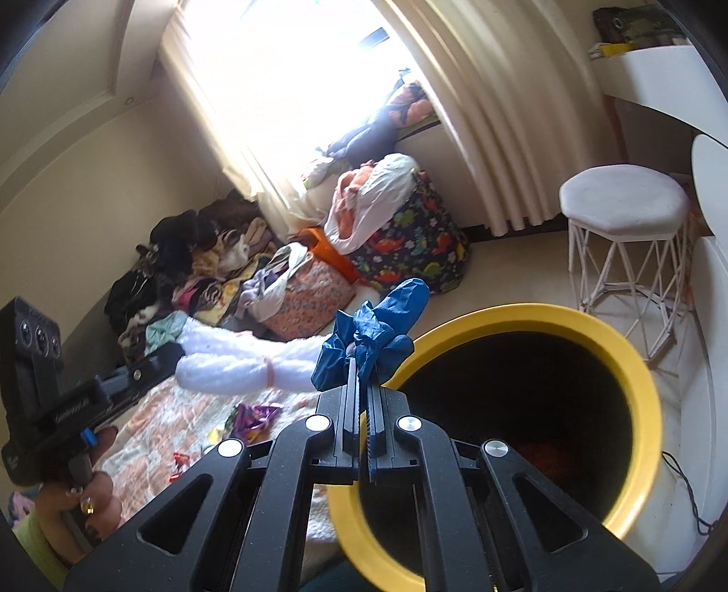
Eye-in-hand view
Q: Which of these two is further from the camera: the spot at x=165, y=385, the crumpled blue glove @ x=376, y=328? Reply in plain English.
A: The spot at x=165, y=385 is further.
Q: the depth at the spot at x=570, y=357, in inches? Round it. Reply in plain English.
A: I'd estimate 8 inches.
Q: The spot at x=476, y=454 further away than the spot at x=334, y=218?
A: nope
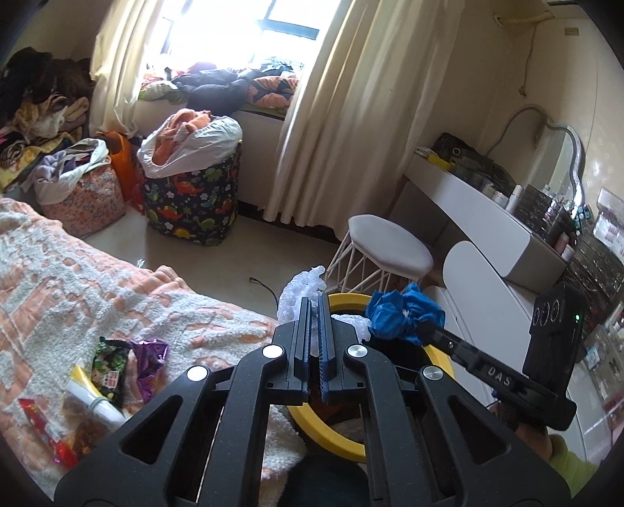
Q: Which of these two is further from the camera: the curtain @ x=343, y=117, the blue glove @ x=406, y=312? Reply in plain English.
A: The curtain is further.
Q: the depth at the white vanity desk @ x=480, y=215, in inches? Round it. Reply in plain English.
A: I'd estimate 24 inches.
Q: The white stool @ x=390, y=252 further away than the dinosaur-print basket @ x=191, y=203?
A: nope
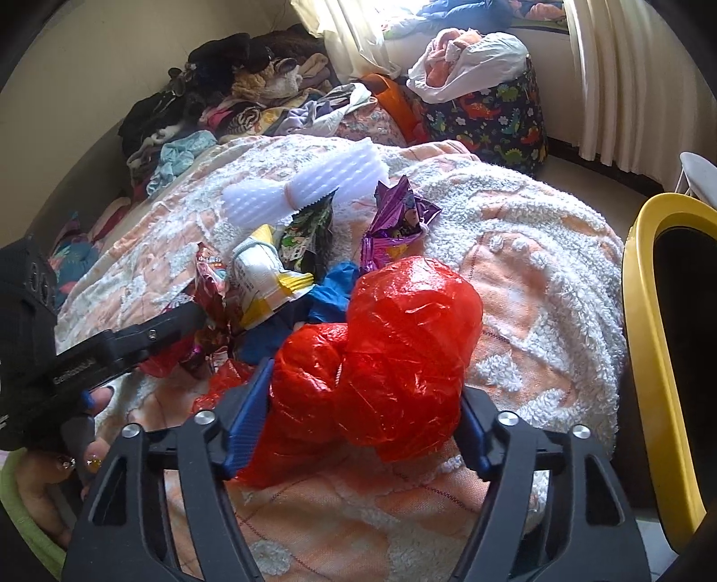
Q: Which of these two is further from the camera: the crumpled red plastic bag @ x=394, y=349, the blue wrapper @ x=331, y=286? Reply in plain English.
A: The blue wrapper is further.
Q: the depth at the spot at x=331, y=88, in inches? Round it. Reply in plain English.
A: I'd estimate 53 inches.
Q: The purple foil wrapper @ x=399, y=224 further away than the dinosaur-print basket @ x=498, y=116?
A: nope
